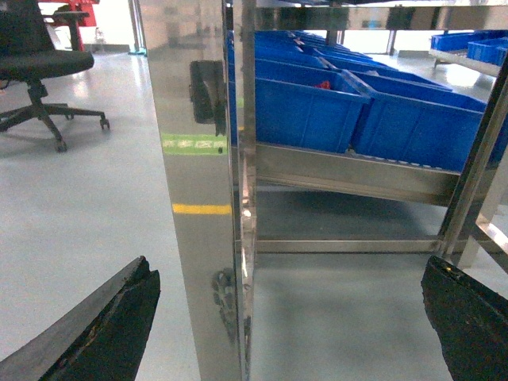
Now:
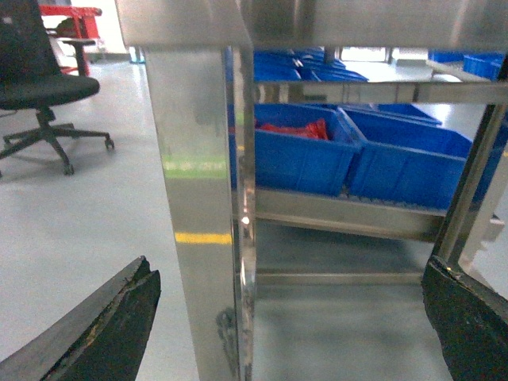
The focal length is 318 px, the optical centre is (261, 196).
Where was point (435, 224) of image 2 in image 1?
[449, 184]
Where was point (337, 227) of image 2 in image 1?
[344, 188]
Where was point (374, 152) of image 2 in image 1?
[384, 104]
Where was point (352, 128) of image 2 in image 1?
[360, 83]
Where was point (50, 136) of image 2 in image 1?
[42, 113]
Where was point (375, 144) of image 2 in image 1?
[385, 94]
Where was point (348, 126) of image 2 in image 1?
[354, 83]
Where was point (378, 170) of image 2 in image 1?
[388, 125]
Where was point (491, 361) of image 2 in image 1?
on the gripper
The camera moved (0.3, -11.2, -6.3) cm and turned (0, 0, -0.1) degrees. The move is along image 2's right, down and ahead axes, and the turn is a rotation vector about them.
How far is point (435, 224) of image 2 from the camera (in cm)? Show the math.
In image 1: (449, 184)
Lens distortion: small
With the camera's turn undone = (449, 184) rotated by (0, 0, 0.1) degrees = (449, 184)
Shift in y = 184 − 224 = -40 px
Pixels from centre = 184 − 196 = -12 px
Depth = (focal length × move down − pixels from centre × move ahead) / shift = (318 × (-11.2) − (-12) × (-6.3)) / (-40) = (-3561.6 − 75.6) / (-40) = -3637.2 / (-40) = 90.9 cm
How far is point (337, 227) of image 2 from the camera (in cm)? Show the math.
In image 1: (344, 188)
Lens distortion: small
With the camera's turn undone = (344, 188) rotated by (0, 0, 0.1) degrees = (344, 188)
Shift in y = 188 − 227 = -39 px
Pixels from centre = 188 − 196 = -8 px
Depth = (focal length × move down − pixels from centre × move ahead) / shift = (318 × (-11.2) − (-8) × (-6.3)) / (-39) = (-3561.6 − 50.4) / (-39) = -3612 / (-39) = 92.6 cm
